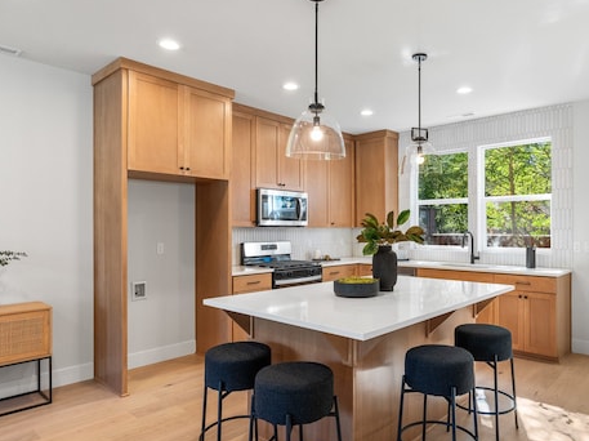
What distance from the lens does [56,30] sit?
10.2 feet

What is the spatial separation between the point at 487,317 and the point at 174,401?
10.4 ft

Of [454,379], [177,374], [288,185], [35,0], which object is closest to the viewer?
[454,379]

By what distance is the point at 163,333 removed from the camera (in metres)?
4.44

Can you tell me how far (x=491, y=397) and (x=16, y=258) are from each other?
12.7 ft

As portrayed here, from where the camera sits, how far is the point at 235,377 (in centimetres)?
224

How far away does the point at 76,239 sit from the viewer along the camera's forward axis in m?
3.91

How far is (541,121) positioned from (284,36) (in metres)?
3.16

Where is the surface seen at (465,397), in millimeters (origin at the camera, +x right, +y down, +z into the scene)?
(1350, 1397, 3226)

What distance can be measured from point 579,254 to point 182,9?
4.25 meters

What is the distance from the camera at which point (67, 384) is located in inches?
150

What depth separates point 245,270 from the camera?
14.6 feet

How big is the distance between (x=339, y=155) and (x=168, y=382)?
253 cm

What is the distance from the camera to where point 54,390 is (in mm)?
3718

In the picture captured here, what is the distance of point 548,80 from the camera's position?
12.0 ft

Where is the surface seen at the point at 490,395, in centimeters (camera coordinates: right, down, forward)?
(156, 139, 324)

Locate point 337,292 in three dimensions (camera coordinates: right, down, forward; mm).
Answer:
(272, 449, 2663)

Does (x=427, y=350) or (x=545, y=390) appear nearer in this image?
(x=427, y=350)

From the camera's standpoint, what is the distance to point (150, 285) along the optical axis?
4369mm

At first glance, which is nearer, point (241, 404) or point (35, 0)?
point (35, 0)

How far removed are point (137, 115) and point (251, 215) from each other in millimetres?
1596

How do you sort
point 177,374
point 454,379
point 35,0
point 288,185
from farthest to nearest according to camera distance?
point 288,185, point 177,374, point 35,0, point 454,379

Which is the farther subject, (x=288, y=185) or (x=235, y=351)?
(x=288, y=185)
